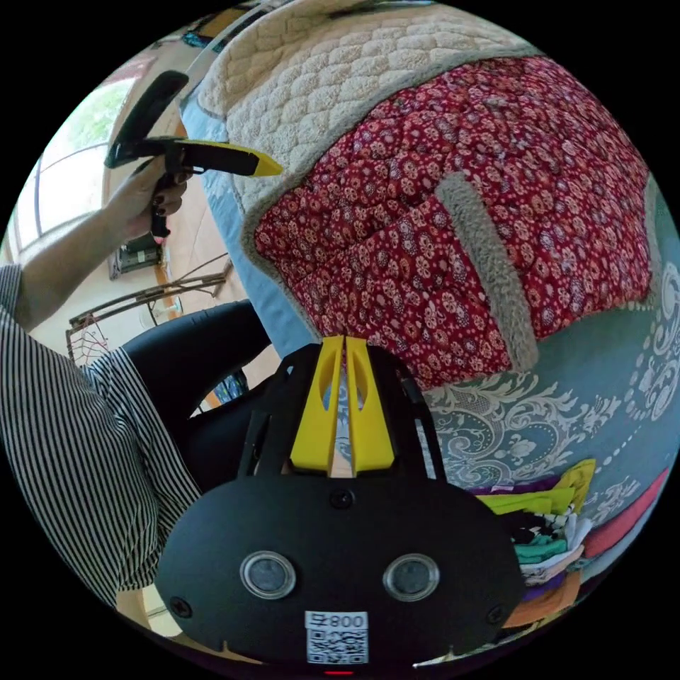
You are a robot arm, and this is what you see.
From the look of it, the point at 323,331 is 21.9 centimetres from the camera.
Measured point to point, the point at 292,485 and the point at 478,343 are 15.7 centimetres apart.
The point at 352,243 sits deeper in the scene than the point at 367,443, by 9.9 centimetres.
In this image, the depth of the point at 455,183 is roughly 9.8 centimetres.
From the viewpoint of this photo, the point at 292,485 is 4.6 centimetres away.
The point at 301,441 is at a depth of 6.4 centimetres.
The actual distance between the point at 367,443 and the point at 323,331 is close to 16.5 centimetres.
